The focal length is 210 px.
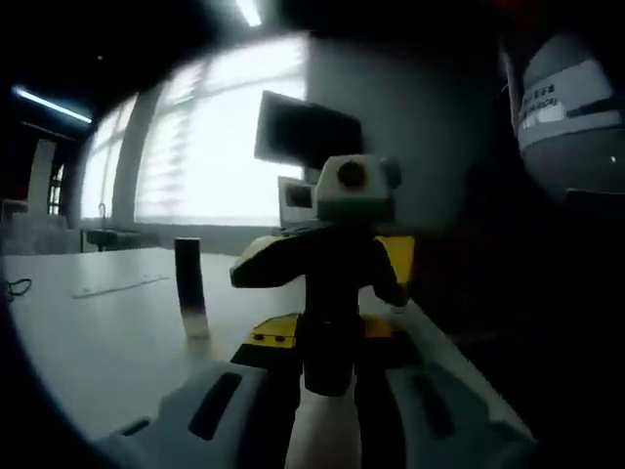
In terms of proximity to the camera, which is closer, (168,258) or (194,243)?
(194,243)

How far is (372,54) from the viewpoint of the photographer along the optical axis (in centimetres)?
121.8

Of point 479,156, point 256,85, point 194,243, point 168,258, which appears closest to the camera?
point 194,243

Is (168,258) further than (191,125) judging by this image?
No

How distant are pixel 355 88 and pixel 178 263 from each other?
1.519 meters

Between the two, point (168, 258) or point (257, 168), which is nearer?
point (168, 258)

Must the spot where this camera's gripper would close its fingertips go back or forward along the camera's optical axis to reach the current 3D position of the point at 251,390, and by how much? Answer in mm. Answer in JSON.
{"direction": "back", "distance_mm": 76}

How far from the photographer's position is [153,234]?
4.803 feet

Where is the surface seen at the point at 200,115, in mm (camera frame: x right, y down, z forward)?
(-1065, -998, 1433)

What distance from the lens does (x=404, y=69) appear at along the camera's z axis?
1176mm

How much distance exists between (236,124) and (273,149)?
78.0 centimetres

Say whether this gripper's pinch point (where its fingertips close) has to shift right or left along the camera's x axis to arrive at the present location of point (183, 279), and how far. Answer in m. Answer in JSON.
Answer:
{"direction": "left", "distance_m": 0.150}

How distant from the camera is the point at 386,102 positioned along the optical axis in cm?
119.2

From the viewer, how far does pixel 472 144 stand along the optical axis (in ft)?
3.606

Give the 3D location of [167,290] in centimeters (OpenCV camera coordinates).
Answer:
(-33.2, 13.8, 34.6)

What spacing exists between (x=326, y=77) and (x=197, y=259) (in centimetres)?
158.3

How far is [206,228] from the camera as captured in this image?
139.7 centimetres

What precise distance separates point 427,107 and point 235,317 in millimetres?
1590

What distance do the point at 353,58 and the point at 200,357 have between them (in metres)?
1.890

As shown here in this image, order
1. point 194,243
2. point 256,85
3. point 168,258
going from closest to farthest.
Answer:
point 194,243 → point 168,258 → point 256,85

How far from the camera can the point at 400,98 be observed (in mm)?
1178

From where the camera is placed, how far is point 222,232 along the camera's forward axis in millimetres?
1379

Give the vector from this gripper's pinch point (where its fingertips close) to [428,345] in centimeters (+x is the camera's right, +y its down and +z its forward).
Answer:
(12.7, 8.5, 6.1)

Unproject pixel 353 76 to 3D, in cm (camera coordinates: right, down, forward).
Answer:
(24.7, -111.9, 123.0)

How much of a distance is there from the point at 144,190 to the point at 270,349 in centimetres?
228.5

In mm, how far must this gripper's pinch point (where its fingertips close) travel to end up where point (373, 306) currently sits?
253

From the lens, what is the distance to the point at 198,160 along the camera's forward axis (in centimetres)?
141.9
